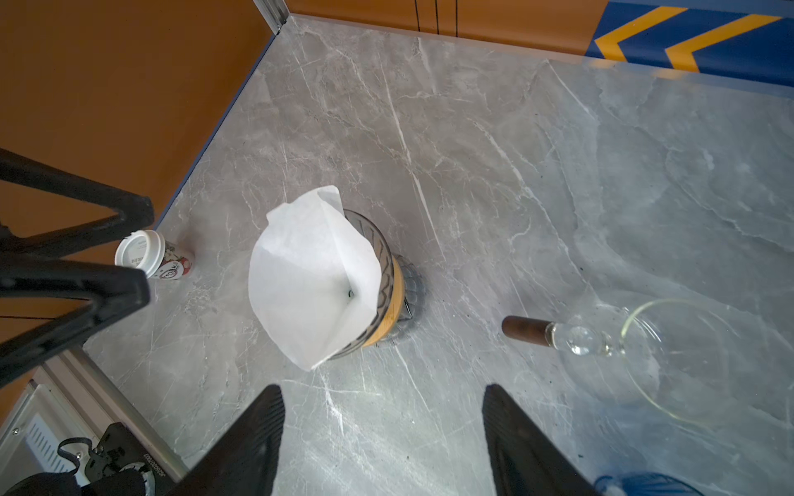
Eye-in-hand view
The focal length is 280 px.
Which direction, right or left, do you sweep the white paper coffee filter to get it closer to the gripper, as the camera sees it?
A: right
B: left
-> A
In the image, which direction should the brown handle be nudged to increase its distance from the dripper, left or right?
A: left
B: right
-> B
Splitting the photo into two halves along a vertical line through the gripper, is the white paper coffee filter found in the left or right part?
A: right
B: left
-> B
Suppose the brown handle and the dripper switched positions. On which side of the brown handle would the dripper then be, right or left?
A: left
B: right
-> B
